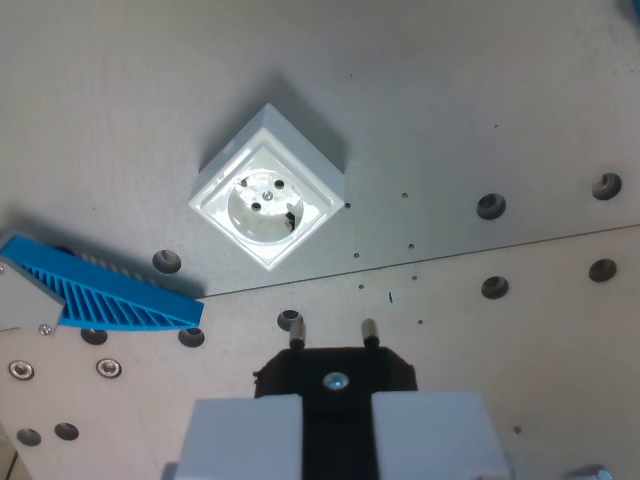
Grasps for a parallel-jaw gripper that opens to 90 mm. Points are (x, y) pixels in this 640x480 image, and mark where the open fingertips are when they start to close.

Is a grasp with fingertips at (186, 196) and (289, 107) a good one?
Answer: Yes

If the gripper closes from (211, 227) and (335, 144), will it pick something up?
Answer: Yes

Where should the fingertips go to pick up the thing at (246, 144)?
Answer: [[209, 133], [324, 227]]

